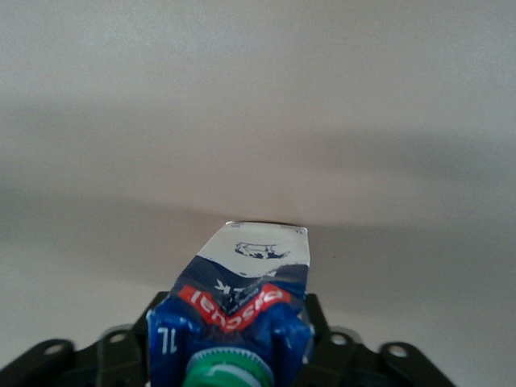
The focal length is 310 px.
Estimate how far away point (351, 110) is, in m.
0.245
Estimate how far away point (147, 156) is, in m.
0.275
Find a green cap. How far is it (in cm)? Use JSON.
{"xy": [219, 366], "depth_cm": 12.3}
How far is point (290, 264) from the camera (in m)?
0.218
